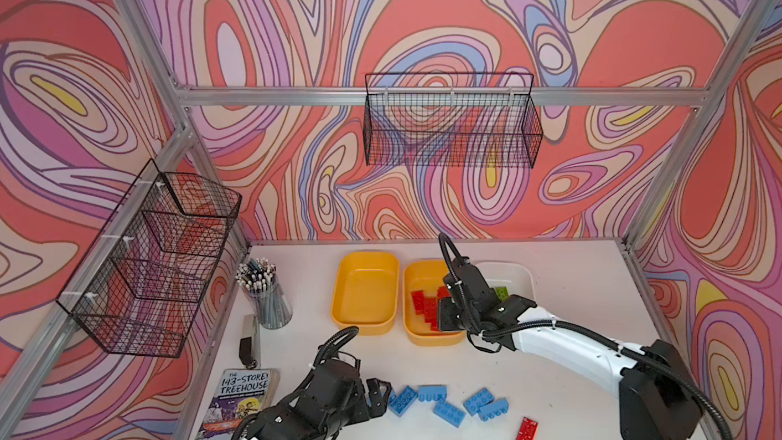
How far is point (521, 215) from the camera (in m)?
1.23
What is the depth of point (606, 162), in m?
1.09
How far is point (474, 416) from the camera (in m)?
0.89
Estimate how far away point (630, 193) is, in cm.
117.1
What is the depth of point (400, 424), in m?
0.89
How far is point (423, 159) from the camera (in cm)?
109.6
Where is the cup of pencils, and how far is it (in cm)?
(257, 279), 91.5 cm
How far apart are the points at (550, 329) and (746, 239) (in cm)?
55.9
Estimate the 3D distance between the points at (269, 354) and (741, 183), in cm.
112.5
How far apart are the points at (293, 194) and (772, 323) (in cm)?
115.1
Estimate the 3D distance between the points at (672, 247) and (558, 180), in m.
0.35
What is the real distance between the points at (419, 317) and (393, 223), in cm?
34.4
